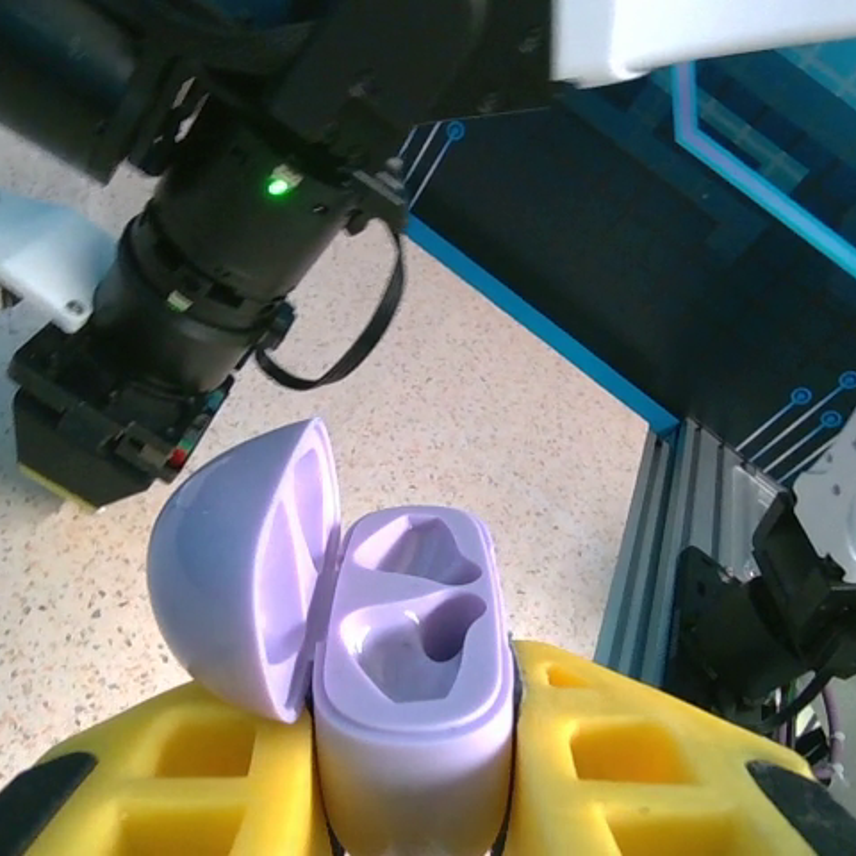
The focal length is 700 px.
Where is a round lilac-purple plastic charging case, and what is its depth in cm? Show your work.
Pixel: (412, 687)
Edges: (213, 460), (507, 788)
Apparent size = √((507 - 213)² + (788 - 460)²) = 440 px
Real size ≈ 4.6 cm
Distance from the camera = focal length · real size / apparent size = 700 · 4.6 / 440 = 7.3 cm
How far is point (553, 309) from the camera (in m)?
0.730
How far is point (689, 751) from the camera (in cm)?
6.2
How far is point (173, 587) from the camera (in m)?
0.064
